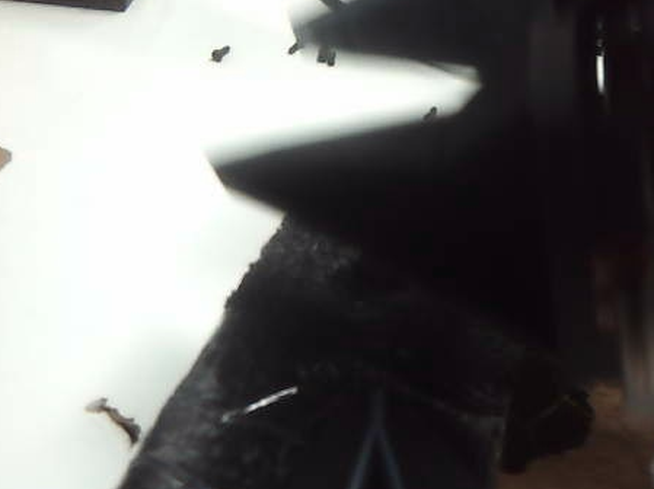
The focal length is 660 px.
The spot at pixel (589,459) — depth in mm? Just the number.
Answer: 165
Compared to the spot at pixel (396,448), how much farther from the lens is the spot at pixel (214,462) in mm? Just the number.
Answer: 42
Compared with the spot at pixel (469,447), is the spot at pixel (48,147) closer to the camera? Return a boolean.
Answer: False
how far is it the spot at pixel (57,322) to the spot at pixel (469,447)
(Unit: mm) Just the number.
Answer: 122
